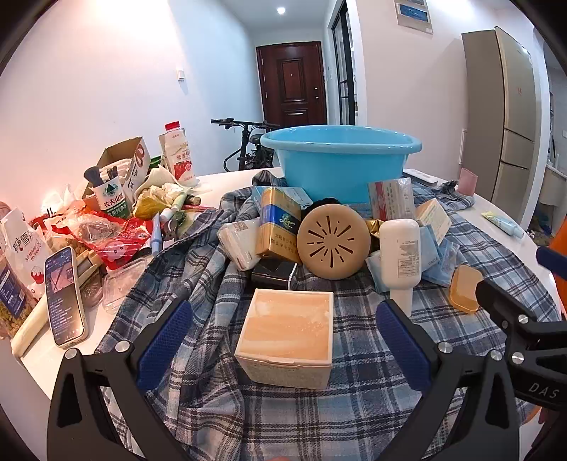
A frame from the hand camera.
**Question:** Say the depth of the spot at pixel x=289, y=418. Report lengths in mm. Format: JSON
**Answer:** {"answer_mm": 117}

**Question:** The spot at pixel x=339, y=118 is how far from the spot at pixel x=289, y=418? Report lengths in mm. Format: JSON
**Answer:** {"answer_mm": 3364}

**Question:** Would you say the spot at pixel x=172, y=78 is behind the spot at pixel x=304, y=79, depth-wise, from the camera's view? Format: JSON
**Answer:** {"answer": false}

